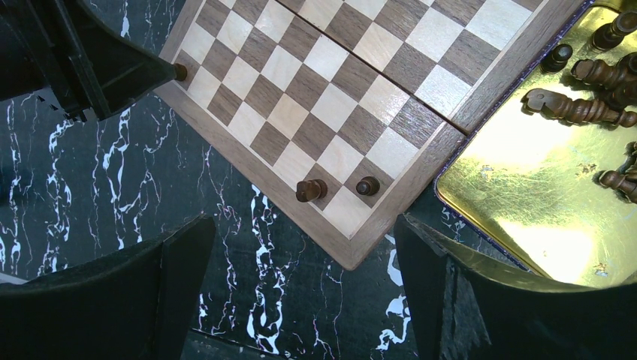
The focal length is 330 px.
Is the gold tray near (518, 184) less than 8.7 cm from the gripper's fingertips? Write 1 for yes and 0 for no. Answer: 0
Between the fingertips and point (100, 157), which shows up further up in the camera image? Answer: Point (100, 157) is further up in the camera image.
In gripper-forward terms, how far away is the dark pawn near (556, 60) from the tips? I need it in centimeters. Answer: 11.4 cm or so.
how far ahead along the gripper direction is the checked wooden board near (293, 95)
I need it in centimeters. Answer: Around 15.8 cm to go.
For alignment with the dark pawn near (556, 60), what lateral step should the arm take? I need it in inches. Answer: 6.5 in right.
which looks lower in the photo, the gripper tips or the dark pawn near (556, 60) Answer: In the photo, the gripper tips appear lower than the dark pawn near (556, 60).
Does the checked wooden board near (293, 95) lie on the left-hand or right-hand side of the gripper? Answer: Left, I think.
